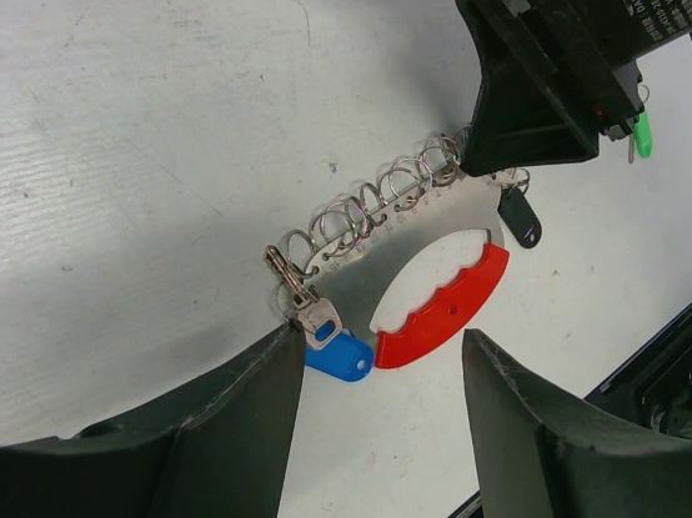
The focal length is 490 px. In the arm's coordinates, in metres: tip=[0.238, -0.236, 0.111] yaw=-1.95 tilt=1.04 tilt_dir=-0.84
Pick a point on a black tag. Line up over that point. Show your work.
Black tag: pixel (517, 215)
Going straight down, the gripper lands at: (261, 315)
Gap right in the image ≈ 0.171 m
Gap up in the image ≈ 0.060 m
Image right, in the arm's axes = (cos(yaw), sin(yaw)) = (cos(-1.95), sin(-1.95)) = (-0.370, -0.929)
Image up, in the arm's axes = (-sin(yaw), cos(yaw)) = (0.929, -0.370)
Move = gap right · image right + gap up · image up = 0.171 · (-0.370, -0.929) + 0.060 · (0.929, -0.370) = (-0.008, -0.181) m
New position = tip + move = (0.238, -0.236) + (-0.008, -0.181) = (0.230, -0.417) m
Distance to move = √((-0.008)² + (-0.181)²) = 0.181 m
Lined up before moving (within 0.02 m)? 0.181 ≥ 0.02, so no
